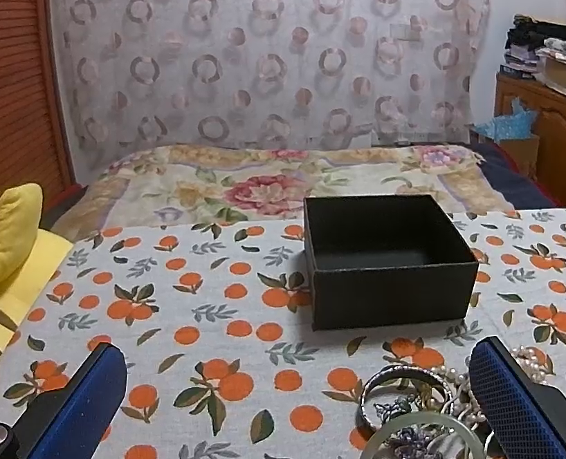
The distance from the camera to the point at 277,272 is 0.402 meters.
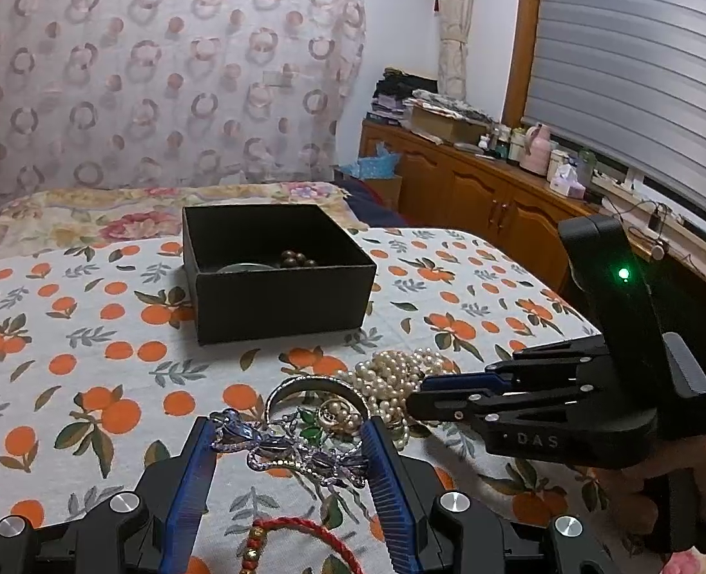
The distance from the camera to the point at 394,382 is 0.252 meters.
